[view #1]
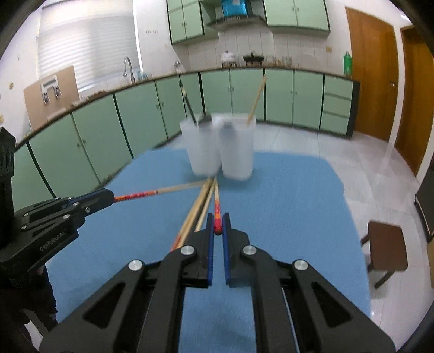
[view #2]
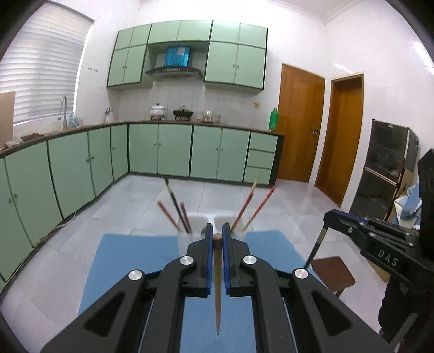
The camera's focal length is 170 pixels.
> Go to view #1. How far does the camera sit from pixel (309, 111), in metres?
1.64
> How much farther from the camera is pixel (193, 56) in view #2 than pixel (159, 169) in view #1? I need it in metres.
1.57
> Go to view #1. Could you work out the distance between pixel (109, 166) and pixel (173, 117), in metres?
0.94
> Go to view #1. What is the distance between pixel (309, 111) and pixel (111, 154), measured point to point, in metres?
2.16
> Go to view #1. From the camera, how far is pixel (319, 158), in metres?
0.39
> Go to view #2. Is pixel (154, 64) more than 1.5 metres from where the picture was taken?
yep
